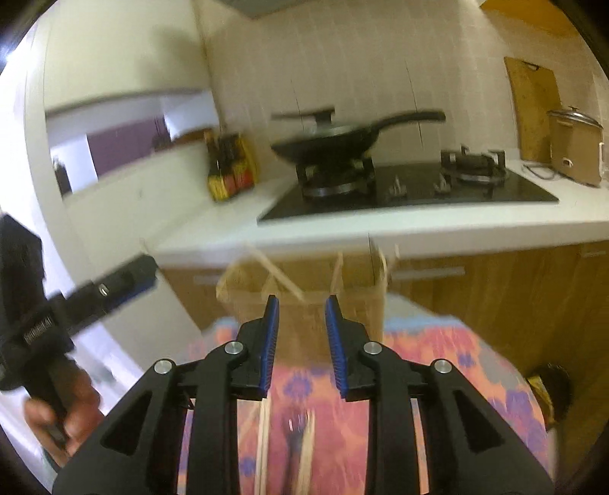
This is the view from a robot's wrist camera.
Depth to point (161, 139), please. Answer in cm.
76.5
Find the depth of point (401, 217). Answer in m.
0.383
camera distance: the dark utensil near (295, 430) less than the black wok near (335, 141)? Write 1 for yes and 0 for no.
1
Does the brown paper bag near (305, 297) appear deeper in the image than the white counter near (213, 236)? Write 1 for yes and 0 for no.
0
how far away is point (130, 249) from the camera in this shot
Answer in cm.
51.9
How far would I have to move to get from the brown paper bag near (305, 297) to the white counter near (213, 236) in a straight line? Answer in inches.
15.3
